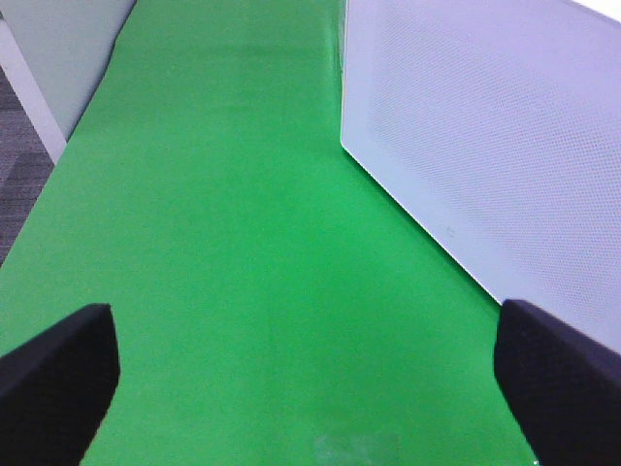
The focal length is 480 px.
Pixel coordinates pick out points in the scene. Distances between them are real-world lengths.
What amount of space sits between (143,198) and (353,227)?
0.757 ft

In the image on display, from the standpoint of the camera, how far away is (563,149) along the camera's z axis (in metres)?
0.290

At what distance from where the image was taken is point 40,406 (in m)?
0.088

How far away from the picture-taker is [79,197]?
52.6cm

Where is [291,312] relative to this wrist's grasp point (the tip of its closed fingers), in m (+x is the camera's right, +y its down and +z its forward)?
(-0.015, 0.056, 0.297)

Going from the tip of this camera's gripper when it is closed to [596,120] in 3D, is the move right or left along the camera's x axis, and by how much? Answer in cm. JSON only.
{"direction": "right", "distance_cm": 15.7}

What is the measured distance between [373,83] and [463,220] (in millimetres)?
150

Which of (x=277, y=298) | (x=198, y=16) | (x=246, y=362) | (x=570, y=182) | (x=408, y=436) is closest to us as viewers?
(x=570, y=182)

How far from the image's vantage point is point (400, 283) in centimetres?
43.2

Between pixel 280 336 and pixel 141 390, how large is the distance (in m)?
0.116

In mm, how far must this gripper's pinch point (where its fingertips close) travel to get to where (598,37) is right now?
226

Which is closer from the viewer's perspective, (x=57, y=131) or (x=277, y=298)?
(x=277, y=298)

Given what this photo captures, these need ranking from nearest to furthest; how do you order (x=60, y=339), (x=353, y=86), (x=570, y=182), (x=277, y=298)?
(x=60, y=339) → (x=570, y=182) → (x=277, y=298) → (x=353, y=86)

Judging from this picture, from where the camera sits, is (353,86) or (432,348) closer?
(432,348)

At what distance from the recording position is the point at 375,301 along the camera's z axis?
42.1cm

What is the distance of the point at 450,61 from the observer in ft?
1.130

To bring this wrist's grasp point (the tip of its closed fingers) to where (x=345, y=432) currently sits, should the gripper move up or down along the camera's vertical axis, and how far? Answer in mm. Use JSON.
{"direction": "down", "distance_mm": 128}

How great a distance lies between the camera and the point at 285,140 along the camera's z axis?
57.5cm

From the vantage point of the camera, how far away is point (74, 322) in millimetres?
104

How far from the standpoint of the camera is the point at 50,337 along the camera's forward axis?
0.320 ft

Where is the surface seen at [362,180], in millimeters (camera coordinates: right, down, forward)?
(59, -35, 522)

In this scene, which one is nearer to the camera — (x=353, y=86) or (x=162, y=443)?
(x=162, y=443)

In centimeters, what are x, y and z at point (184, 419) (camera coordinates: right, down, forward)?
(-9.3, 15.6, 36.1)

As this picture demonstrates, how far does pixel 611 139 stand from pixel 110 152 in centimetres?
51.1

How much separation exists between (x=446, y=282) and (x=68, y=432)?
0.376m

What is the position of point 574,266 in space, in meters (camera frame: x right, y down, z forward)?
(0.175, 0.036, 0.317)

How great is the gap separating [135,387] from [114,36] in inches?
22.92
